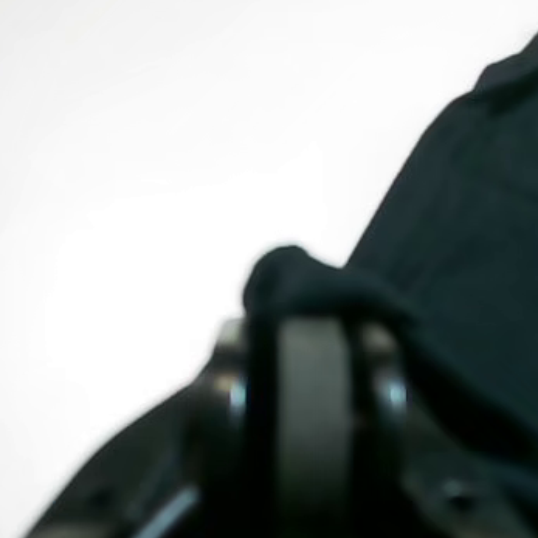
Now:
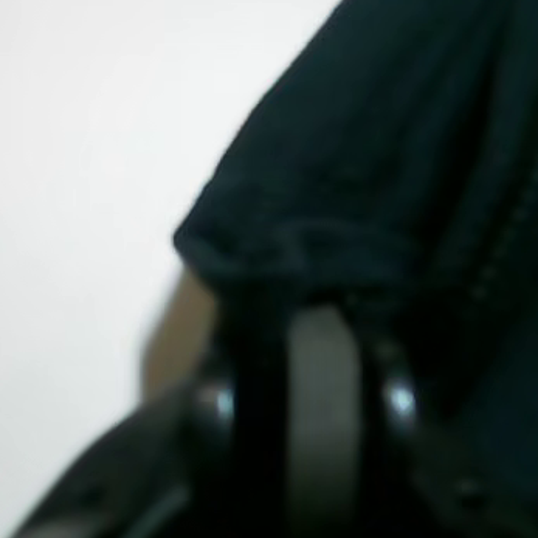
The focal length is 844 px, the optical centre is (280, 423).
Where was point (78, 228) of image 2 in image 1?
out of view
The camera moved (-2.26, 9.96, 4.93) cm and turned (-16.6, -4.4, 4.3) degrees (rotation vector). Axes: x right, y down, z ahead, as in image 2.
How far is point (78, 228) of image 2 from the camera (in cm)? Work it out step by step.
Match in image 1: out of view, so can't triangulate
Depth by eye: about 12.7 cm
